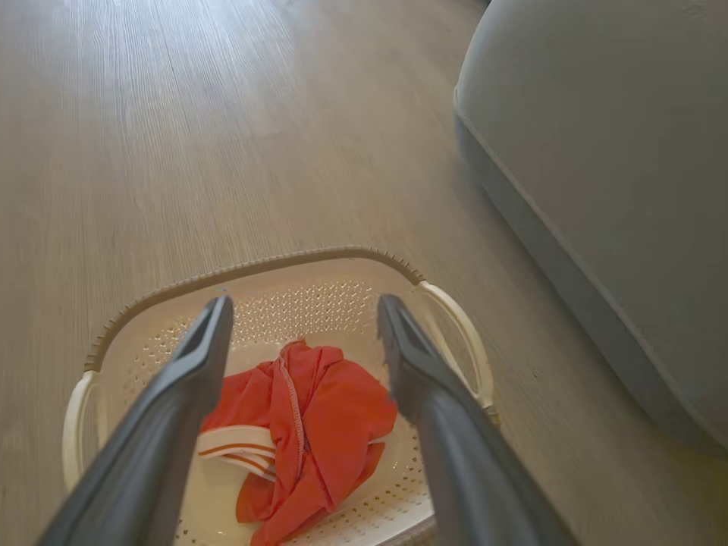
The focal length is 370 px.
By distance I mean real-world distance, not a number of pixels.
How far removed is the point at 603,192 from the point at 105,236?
617 mm

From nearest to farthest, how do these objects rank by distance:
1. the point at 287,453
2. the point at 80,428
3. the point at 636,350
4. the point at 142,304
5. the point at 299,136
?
1. the point at 80,428
2. the point at 142,304
3. the point at 287,453
4. the point at 636,350
5. the point at 299,136

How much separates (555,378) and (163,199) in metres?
0.601

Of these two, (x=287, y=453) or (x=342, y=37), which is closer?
(x=287, y=453)

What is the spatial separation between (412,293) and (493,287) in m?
0.245

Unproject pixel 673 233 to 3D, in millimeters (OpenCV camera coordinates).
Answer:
(272, -35, 350)

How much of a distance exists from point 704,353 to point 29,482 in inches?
25.98

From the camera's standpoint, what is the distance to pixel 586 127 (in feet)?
1.296

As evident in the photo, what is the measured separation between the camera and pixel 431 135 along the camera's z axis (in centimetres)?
70.5

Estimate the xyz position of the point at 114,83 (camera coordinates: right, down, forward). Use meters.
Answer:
(-0.484, -0.371, 0.651)

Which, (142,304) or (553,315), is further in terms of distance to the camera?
(553,315)

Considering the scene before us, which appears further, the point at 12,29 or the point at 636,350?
the point at 12,29

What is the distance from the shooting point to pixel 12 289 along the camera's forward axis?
1.407ft

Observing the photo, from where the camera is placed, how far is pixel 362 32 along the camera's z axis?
86.0 cm

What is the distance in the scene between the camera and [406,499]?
329 mm

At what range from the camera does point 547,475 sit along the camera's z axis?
1.435 ft

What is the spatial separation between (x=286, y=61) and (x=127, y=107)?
33.5 centimetres

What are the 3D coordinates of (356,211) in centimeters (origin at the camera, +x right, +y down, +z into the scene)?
(-1.3, -9.6, 58.1)

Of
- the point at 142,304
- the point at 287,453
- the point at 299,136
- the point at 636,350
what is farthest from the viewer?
the point at 299,136

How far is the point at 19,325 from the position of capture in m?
0.409

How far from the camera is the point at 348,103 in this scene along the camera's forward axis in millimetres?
716

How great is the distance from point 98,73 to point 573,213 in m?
0.862

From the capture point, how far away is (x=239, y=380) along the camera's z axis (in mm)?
369
